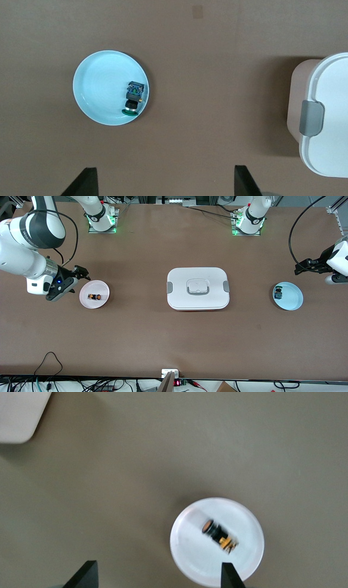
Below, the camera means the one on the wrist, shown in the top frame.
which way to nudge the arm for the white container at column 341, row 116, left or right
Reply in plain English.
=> To center on the white container at column 341, row 116, the arm must translate right.
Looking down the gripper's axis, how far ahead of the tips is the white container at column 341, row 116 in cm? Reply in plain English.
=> In the gripper's forward direction, the gap from the tips to the white container at column 341, row 116 measures 24.8 centimetres.
